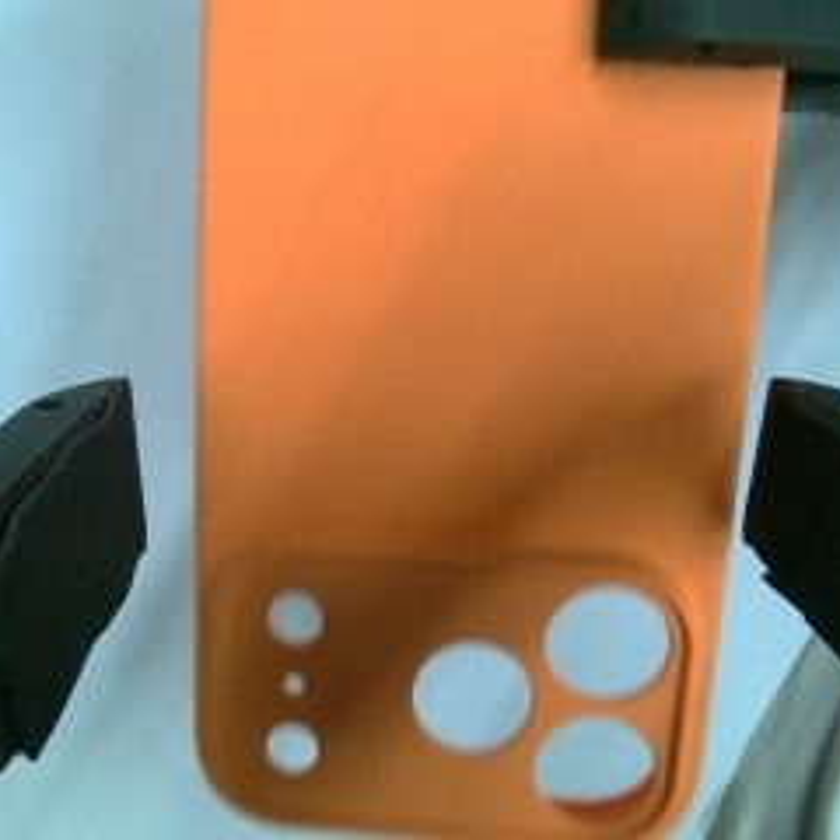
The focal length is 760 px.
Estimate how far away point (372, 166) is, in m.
0.097
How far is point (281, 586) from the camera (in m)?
0.102
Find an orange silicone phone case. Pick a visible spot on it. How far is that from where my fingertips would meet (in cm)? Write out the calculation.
Where the fingertips would meet: at (466, 434), depth ≈ 11.2 cm
Orange silicone phone case: at (488, 197), depth ≈ 9.7 cm
Ahead = object depth - fingertip depth = 9.7 - 11.2 = -1.5 cm
Right of the fingertips ≈ 0.1 cm
Down from the fingertips ≈ -3.0 cm
Total distance = √(ahead² + right² + down²) = √((-1.5)² + 0.1² + (-3.0)²) = 3.4 cm
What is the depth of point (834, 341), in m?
0.212
